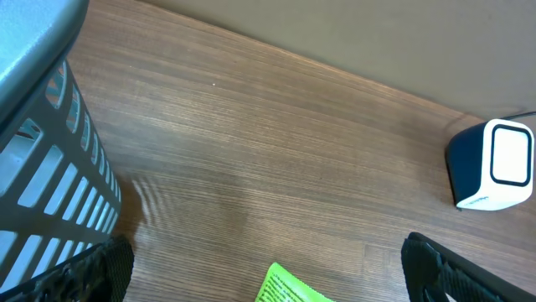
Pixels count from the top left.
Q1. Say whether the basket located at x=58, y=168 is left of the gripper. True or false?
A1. true

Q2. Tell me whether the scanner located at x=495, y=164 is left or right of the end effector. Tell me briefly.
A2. Right, I think.

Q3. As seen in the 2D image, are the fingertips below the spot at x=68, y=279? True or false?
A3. False.

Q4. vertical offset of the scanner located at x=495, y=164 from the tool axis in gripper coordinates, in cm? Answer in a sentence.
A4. Go 10.7 centimetres down.

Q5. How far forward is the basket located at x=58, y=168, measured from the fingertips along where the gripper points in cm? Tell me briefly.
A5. 4.5 centimetres forward.

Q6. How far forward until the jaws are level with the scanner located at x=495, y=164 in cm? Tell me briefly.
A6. 25.7 centimetres or so.

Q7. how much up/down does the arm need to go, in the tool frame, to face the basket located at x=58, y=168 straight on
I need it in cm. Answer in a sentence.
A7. You need 0.6 centimetres up.

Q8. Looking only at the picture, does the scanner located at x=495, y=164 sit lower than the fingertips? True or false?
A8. False.

